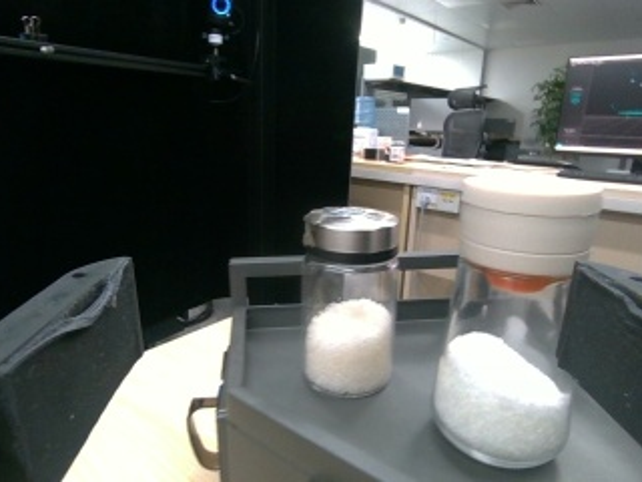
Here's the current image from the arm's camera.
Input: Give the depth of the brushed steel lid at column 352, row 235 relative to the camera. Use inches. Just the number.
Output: 8.7
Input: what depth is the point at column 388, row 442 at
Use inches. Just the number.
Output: 8.6
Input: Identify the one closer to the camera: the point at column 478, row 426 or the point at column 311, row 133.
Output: point at column 478, row 426
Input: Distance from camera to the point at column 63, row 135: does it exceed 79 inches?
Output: No.
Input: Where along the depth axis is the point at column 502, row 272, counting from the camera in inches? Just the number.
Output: 7.0
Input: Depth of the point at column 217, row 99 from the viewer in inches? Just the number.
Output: 60.3
